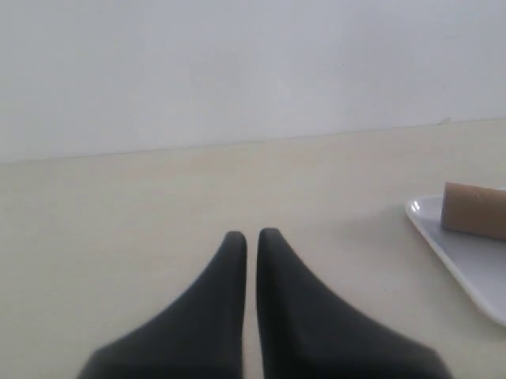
How far laterally do the gripper fingers have to travel to be aligned with the tray at column 467, row 260? [centimetres]
Answer:
21.3 centimeters to the right
How far forward along the tool axis does the tray at column 467, row 260 sit relative to the gripper's fingertips? [centimetres]
Answer:
23.4 centimeters
